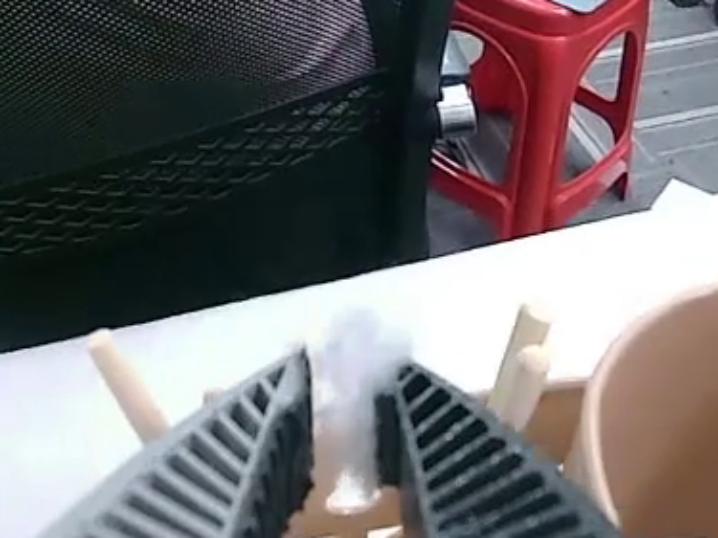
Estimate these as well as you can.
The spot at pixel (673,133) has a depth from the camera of 147 cm.
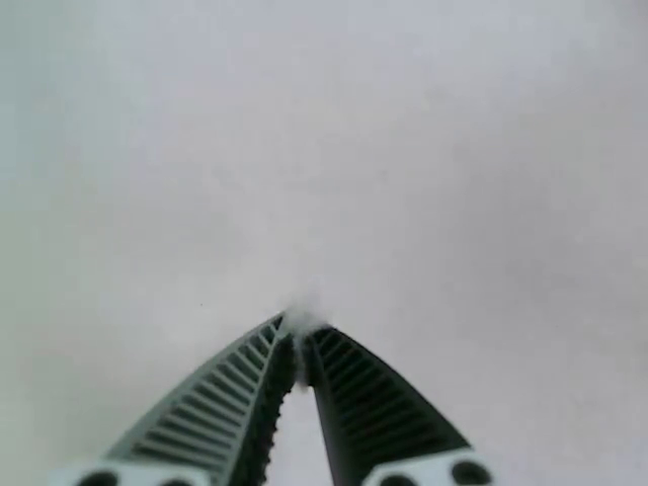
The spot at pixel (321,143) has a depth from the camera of 15 cm.
